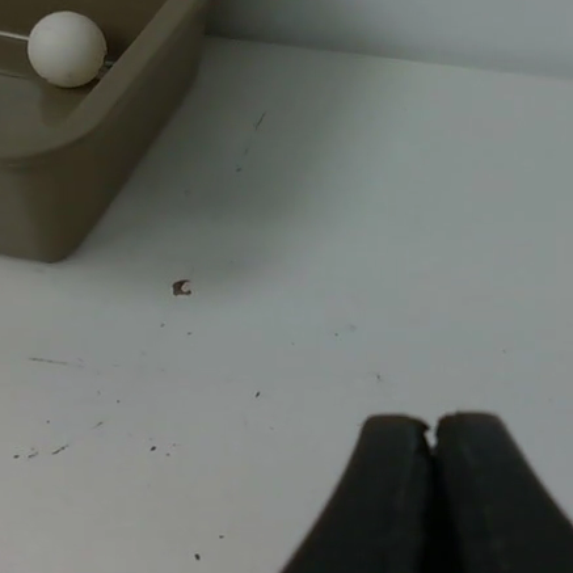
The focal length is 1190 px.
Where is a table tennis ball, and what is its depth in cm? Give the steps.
Position in the image: (67, 39)
Opposite edges: (49, 82), (82, 16)
Size in the image = √((82 - 49)² + (82 - 16)²) = 74 px
Actual size ≈ 3.9 cm
Distance = focal length · actual size / size in the image = 1190 · 3.9 / 74 = 62.7 cm
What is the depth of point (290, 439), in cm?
46.5
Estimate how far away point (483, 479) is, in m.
0.10
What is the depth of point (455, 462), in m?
0.10
